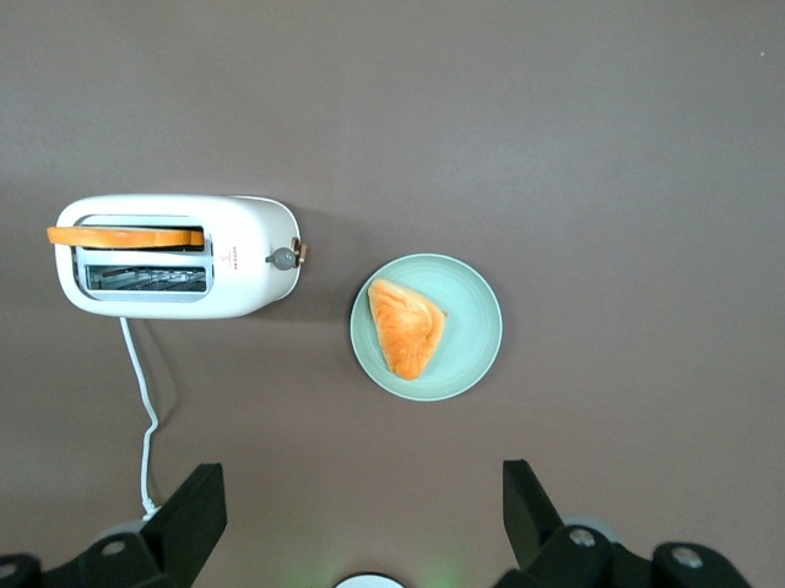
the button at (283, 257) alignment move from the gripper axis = Left by 11.4 cm, up by 4.8 cm
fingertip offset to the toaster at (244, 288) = Left by 15.2 cm, up by 1.7 cm, forward by 34.3 cm
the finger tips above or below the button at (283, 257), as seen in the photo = Below
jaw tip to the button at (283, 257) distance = 38.0 cm
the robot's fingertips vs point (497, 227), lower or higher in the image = Lower
